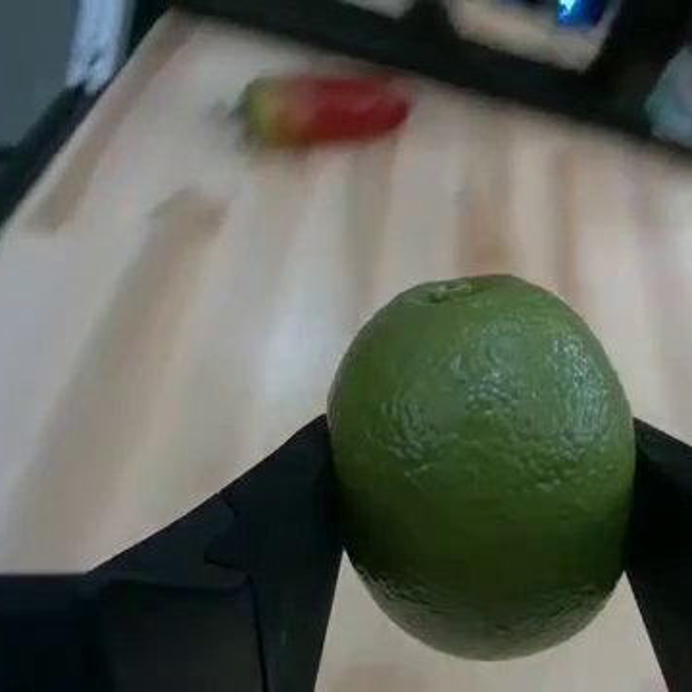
How wide do my fingers need to spread to hold the red pepper @ (304,108)? Round it.
Answer:
4 cm
Length of the red pepper @ (304,108) (longest side)? Round it.
Answer:
12 cm
